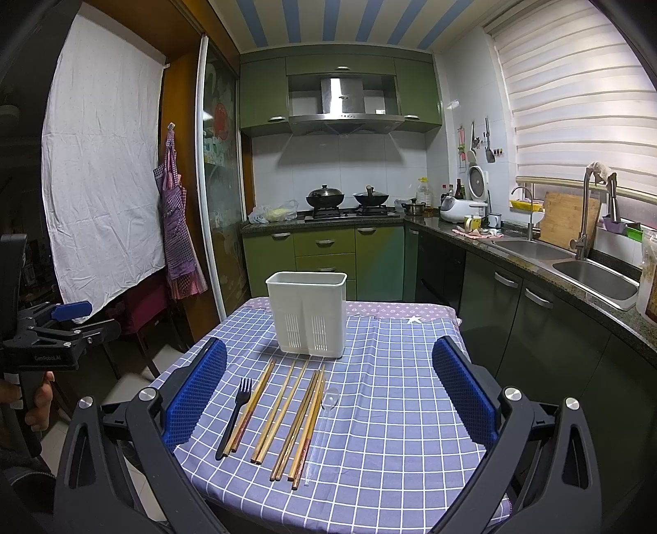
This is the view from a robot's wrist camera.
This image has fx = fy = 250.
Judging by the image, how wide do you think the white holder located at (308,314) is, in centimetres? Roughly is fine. 14 centimetres
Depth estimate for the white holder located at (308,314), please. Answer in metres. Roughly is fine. 0.46 metres
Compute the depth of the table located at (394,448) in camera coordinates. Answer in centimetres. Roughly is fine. 27 centimetres
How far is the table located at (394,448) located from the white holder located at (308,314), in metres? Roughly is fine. 0.28 metres
